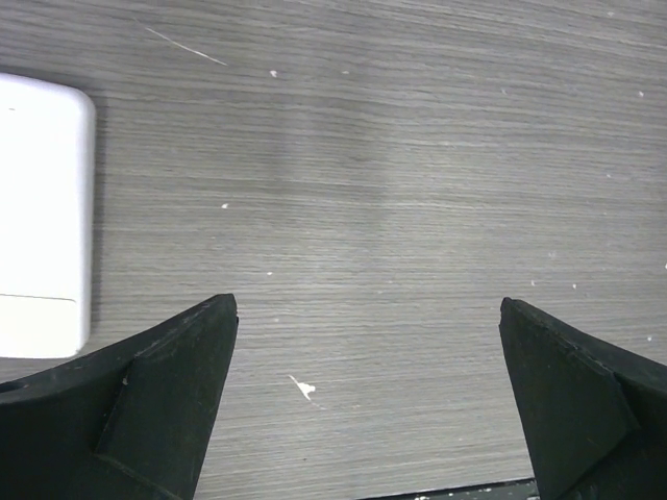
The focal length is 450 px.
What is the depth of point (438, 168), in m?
0.26
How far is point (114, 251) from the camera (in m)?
0.23
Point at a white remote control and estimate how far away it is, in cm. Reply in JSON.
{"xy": [17, 120], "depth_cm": 19.0}
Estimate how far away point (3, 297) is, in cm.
21.1
